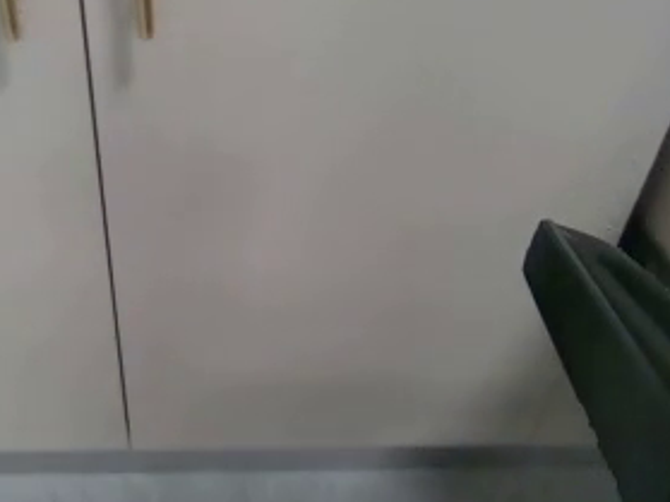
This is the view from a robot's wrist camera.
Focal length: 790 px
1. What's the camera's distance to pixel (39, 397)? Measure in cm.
around 66.7 cm
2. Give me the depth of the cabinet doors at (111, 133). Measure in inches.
around 20.1 in
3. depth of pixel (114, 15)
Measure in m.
around 0.460 m
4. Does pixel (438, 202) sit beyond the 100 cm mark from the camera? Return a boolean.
false
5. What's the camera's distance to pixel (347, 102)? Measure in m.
around 0.529 m
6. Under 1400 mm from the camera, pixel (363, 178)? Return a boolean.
true
